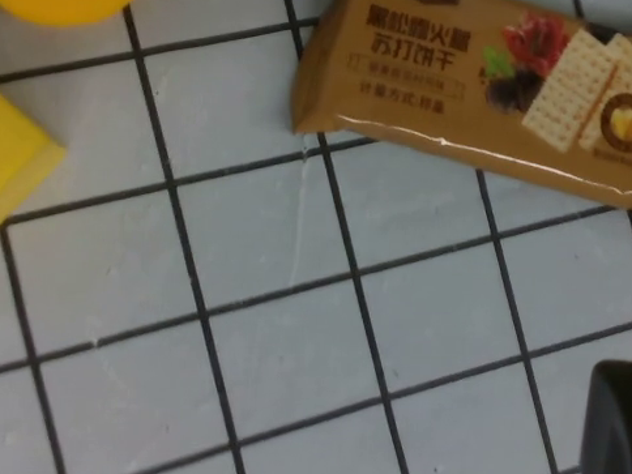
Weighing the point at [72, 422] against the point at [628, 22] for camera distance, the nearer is the point at [72, 422].
